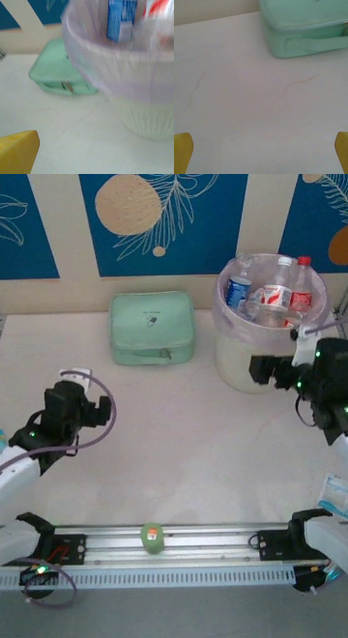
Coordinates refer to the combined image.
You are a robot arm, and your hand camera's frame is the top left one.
how much further forward from fingertips to the bin at pixel (162, 90)
A rough figure will do. ~0.06 m
Follow the gripper's pointing line: does it get within 0.021 m of the bin at pixel (162, 90)? nope
